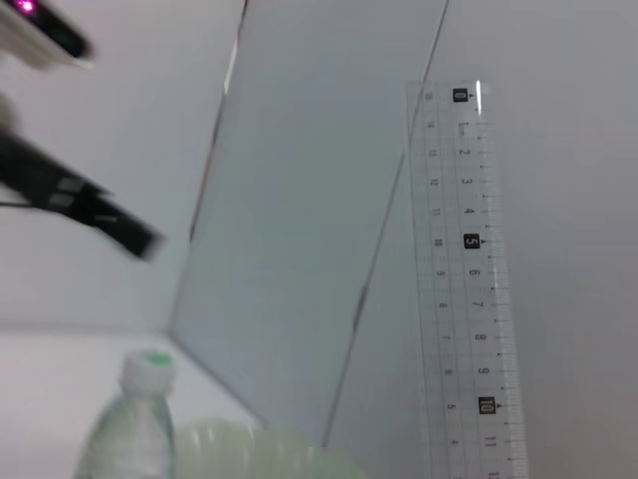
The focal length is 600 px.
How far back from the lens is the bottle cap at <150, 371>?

Depth: 0.369 metres.

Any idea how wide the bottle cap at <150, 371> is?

Just about 0.031 metres.

